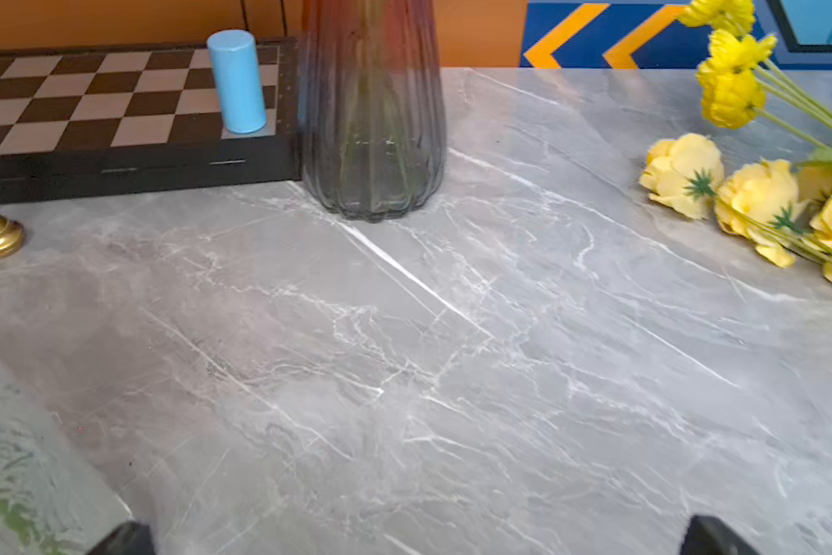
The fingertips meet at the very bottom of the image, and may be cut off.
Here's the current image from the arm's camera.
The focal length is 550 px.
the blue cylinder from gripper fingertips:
12.8 inches
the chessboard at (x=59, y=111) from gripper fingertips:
16.5 inches
